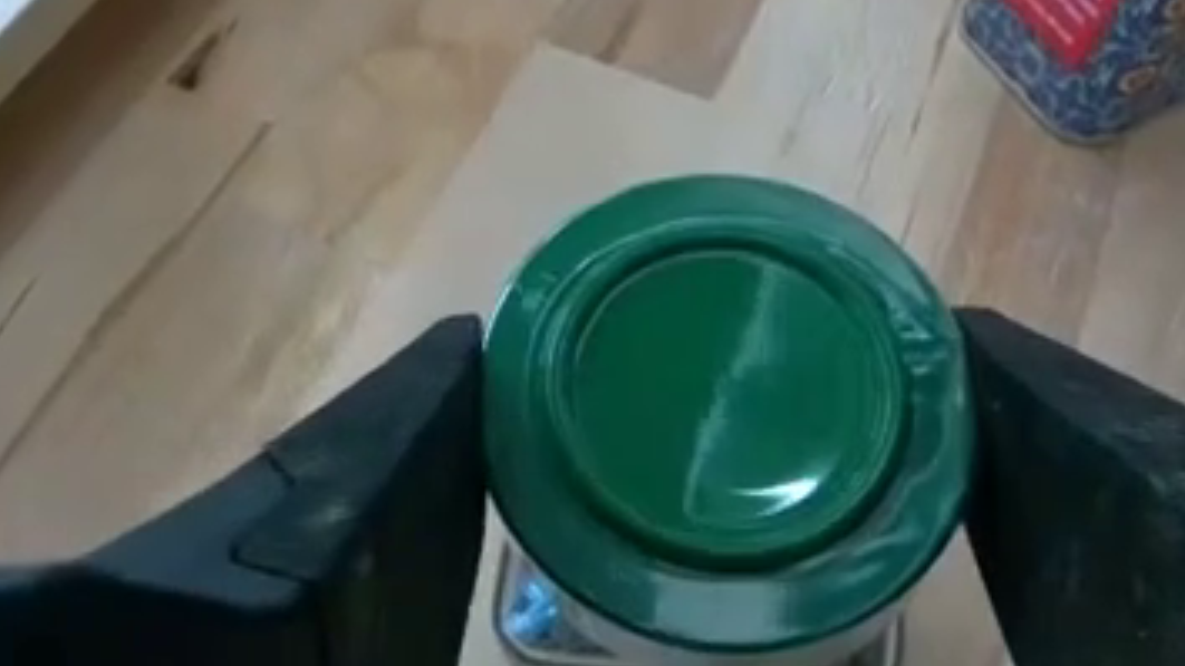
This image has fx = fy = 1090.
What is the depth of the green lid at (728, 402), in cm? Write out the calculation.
Physical size ≈ 4.2 cm
Edge pixels: (728, 179), (728, 650)
Apparent size = 650 - 179 = 471 px
Depth = focal length × physical size / apparent size = 1090 × 4.2 / 471 = 9.7 cm
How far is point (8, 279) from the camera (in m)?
0.223
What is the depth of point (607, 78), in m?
0.251
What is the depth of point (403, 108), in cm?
24.7
